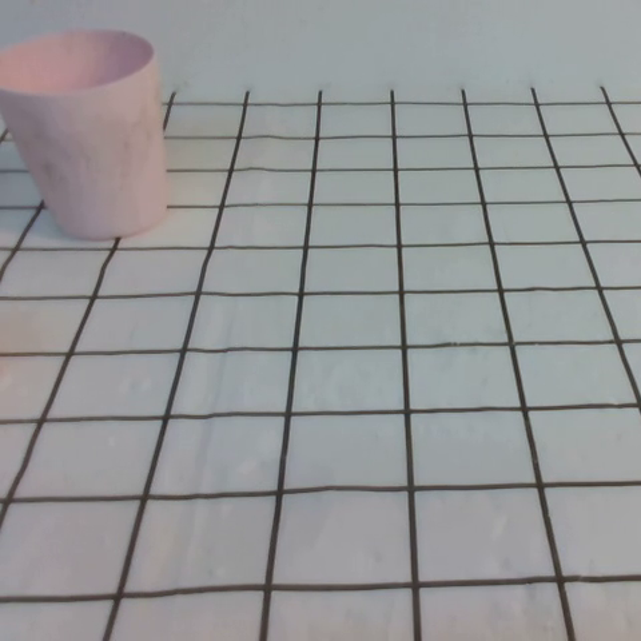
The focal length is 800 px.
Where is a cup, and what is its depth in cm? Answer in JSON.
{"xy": [111, 119], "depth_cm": 38.9}
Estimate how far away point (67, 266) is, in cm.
41.9
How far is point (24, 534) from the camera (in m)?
0.30
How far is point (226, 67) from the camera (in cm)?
55.5
